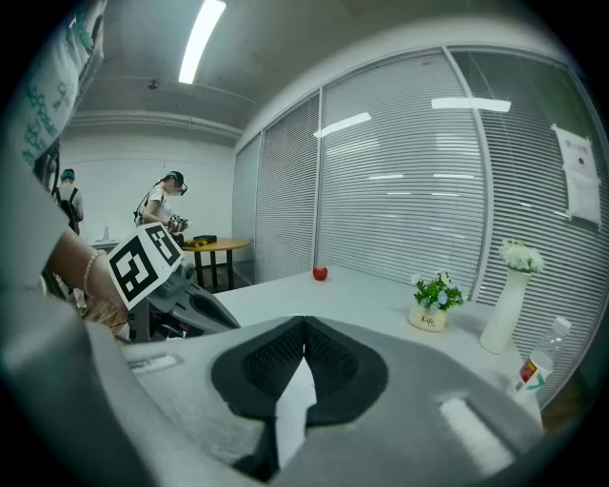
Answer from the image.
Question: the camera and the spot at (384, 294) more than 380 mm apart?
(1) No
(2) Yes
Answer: 2

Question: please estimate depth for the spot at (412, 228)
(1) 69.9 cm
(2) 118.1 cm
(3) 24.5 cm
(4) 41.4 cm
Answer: 1

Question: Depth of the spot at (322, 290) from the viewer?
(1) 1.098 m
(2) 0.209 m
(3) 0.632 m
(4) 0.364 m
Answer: 3

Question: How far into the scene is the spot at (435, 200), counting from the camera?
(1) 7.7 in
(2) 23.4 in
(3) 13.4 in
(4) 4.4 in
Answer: 2

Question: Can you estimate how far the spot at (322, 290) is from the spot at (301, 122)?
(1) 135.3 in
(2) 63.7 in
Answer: 2

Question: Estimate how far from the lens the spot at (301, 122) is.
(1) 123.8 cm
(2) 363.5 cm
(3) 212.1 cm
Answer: 1

